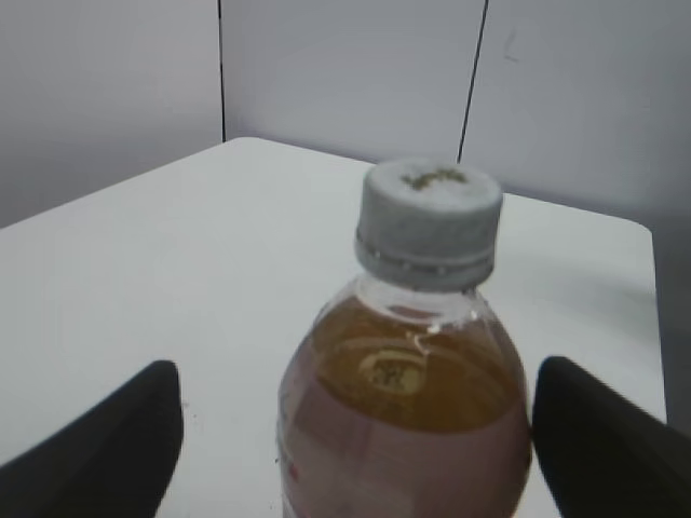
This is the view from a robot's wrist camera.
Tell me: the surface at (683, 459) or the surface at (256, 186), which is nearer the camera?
the surface at (683, 459)
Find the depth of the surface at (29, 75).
roughly 521 mm
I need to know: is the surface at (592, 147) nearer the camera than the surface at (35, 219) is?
no
